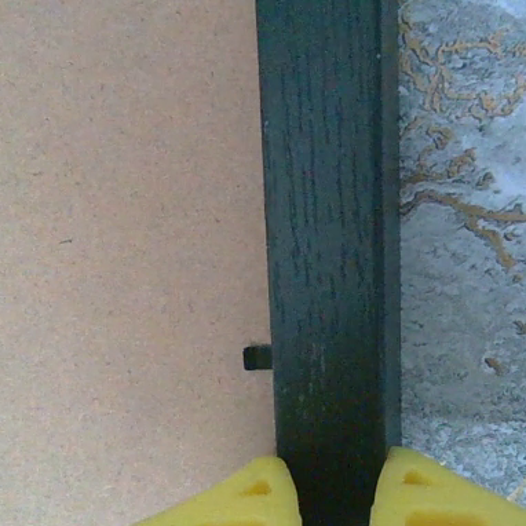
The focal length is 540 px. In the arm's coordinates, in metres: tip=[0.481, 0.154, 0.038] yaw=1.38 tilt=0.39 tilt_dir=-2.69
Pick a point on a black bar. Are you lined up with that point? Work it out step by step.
Black bar: pixel (327, 2)
Going straight down, the gripper lands at: (332, 485)
Error right in the image ≈ 0.001 m
Error up in the image ≈ 0.080 m
Image right, in the arm's axes = (cos(yaw), sin(yaw)) = (cos(1.38), sin(1.38)) = (0.190, 0.982)
Image up, in the arm's axes = (-sin(yaw), cos(yaw)) = (-0.982, 0.190)
Move = error right × image right + error up × image up = 0.001 × (0.190, 0.982) + 0.080 × (-0.982, 0.190) = (-0.078, 0.016) m
New position = tip + move = (0.481, 0.154) + (-0.078, 0.016) = (0.403, 0.170) m
Distance to move = √((-0.078)² + 0.016²) = 0.080 m
Lined up (within 0.02 m)? 0.080 ≥ 0.02, so no
